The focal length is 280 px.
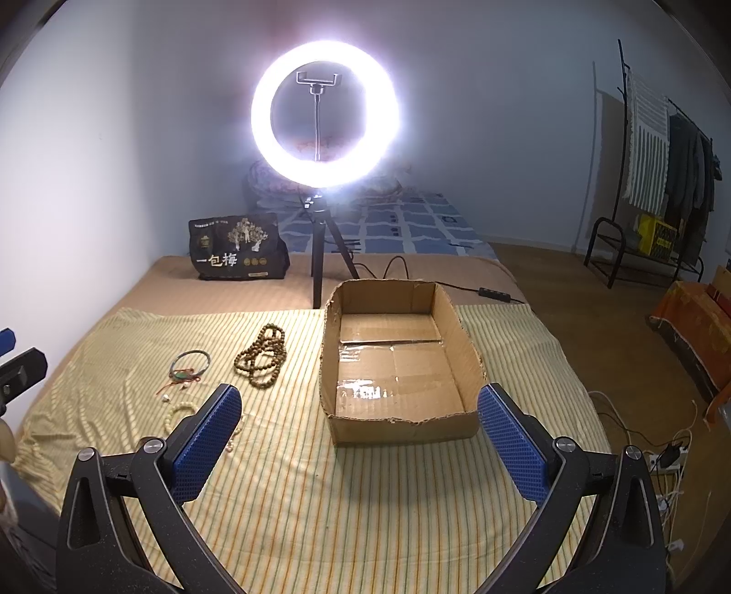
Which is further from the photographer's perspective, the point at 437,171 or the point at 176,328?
the point at 437,171

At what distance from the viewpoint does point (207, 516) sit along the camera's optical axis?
0.622ft

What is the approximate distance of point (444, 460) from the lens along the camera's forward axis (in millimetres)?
254

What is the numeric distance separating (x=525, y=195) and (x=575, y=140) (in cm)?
60.6

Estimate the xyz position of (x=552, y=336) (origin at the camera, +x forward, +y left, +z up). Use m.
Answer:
(0.409, -0.338, -0.058)

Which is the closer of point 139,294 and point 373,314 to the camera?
point 373,314

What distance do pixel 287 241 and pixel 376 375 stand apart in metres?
0.602

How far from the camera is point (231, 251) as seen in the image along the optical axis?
1.890 feet

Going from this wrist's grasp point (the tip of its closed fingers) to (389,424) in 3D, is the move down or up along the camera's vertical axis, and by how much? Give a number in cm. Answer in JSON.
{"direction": "down", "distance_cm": 7.1}

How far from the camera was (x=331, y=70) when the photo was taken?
0.323 metres

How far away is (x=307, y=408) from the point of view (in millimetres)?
319

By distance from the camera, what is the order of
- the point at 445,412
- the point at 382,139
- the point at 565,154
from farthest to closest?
the point at 565,154
the point at 382,139
the point at 445,412

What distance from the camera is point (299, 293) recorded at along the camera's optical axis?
21.75 inches

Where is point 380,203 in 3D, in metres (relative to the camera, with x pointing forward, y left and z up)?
(1.221, -0.095, 0.456)

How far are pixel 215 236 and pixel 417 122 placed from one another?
4.605 ft

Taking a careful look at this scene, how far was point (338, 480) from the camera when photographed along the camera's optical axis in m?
0.240

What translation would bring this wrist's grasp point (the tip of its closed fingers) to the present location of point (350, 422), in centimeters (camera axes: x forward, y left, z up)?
(10.7, 1.0, -6.9)

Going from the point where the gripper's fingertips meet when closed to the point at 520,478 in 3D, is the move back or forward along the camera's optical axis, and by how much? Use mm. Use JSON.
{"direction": "back", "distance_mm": 64}

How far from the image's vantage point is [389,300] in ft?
1.527

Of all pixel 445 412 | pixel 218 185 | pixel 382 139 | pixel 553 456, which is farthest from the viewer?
pixel 218 185

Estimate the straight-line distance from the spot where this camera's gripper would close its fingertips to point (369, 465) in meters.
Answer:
0.181

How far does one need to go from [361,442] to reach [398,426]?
2.14 inches

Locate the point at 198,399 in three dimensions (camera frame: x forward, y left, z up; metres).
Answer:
(0.318, 0.216, -0.128)

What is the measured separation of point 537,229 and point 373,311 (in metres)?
1.774

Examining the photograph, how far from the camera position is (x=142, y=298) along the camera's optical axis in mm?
537

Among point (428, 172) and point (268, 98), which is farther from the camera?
point (428, 172)

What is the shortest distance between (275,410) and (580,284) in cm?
167.7
